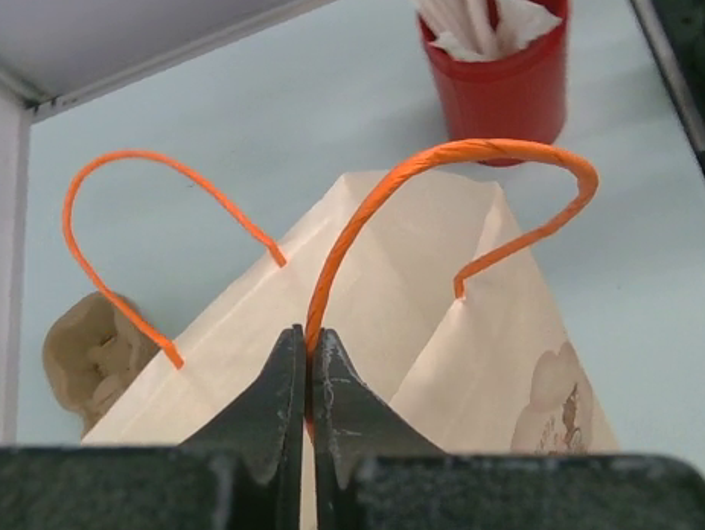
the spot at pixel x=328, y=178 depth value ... 0.60m
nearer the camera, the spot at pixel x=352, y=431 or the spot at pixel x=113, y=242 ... the spot at pixel x=352, y=431
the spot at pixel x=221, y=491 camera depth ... 0.04m
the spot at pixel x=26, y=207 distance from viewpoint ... 0.72m
